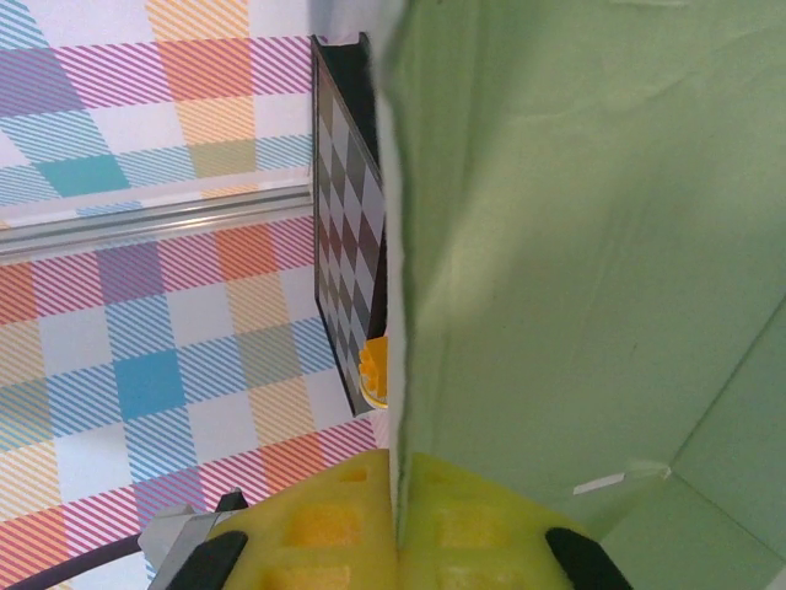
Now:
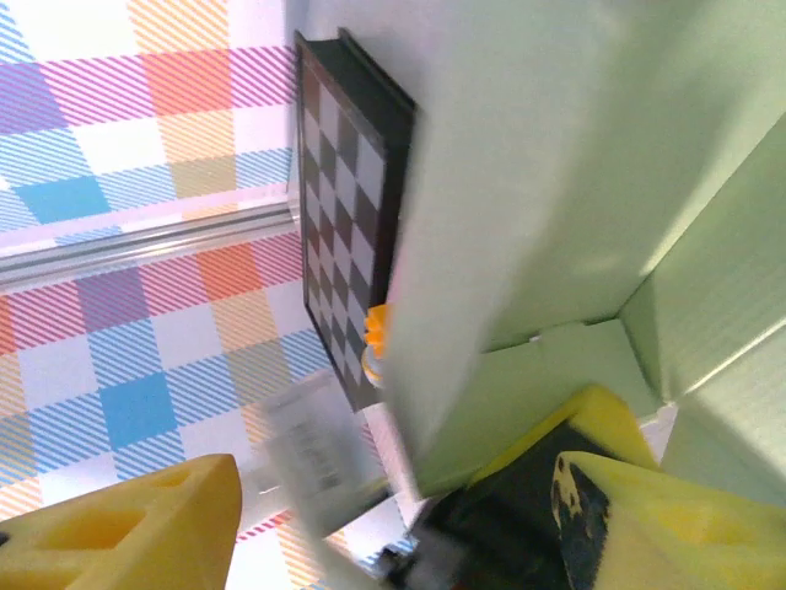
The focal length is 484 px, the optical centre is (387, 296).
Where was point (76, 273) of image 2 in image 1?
[97, 244]
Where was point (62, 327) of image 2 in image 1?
[81, 297]
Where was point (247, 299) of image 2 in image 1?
[261, 281]
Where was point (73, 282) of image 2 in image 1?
[93, 253]
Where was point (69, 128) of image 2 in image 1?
[86, 110]
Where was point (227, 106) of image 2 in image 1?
[247, 93]
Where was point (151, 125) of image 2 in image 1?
[169, 109]
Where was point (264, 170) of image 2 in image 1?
[285, 154]
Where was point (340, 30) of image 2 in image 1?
[361, 34]
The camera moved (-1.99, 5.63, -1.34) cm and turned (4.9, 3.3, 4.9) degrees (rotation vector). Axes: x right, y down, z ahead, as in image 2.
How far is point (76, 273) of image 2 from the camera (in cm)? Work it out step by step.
Match in image 1: (97, 244)
Lens distortion: small
With the camera's turn undone = (97, 244) rotated by (-4.9, -3.3, -4.9) degrees = (57, 311)
Parallax in y = 311 - 273 = 38 px
Pixels from centre = 311 - 296 = 15 px
Depth = (focal length × move down - pixels from centre × move ahead) / parallax = (484 × 5.63 - 15 × (-1.34)) / 38 = (2724.92 - (-20.1)) / 38 = 2745.02 / 38 = 72.2 cm
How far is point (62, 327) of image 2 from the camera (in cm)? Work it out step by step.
Match in image 1: (81, 297)
Lens distortion: small
With the camera's turn undone = (81, 297) rotated by (-4.9, -3.3, -4.9) degrees = (41, 368)
Parallax in y = 368 - 327 = 41 px
Pixels from centre = 368 - 296 = 72 px
Depth = (focal length × move down - pixels from centre × move ahead) / parallax = (484 × 5.63 - 72 × (-1.34)) / 41 = (2724.92 - (-96.48)) / 41 = 2821.4 / 41 = 68.8 cm
